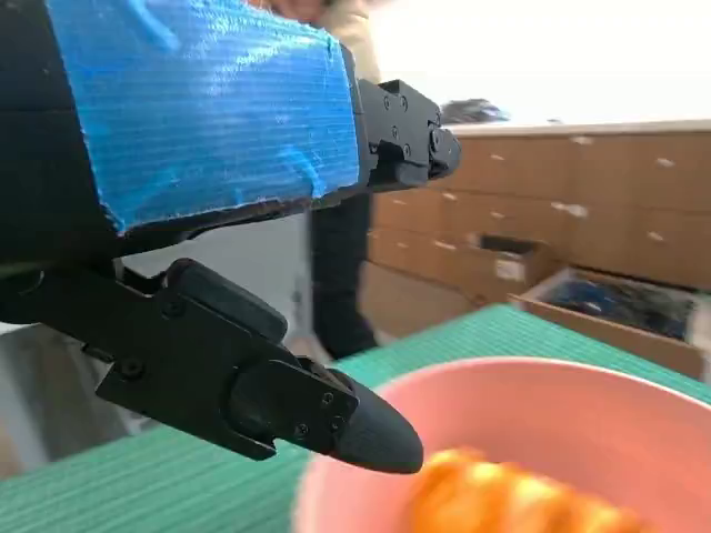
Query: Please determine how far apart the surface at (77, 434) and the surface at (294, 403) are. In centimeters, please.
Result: 101cm
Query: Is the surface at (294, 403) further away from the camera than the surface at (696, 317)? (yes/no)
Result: no
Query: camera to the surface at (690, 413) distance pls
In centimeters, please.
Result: 21cm
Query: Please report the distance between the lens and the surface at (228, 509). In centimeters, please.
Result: 29cm
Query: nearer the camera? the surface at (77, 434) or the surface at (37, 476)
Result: the surface at (37, 476)
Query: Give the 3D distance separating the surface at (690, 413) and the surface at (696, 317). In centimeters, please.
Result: 152cm
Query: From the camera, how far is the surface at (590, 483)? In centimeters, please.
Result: 24cm
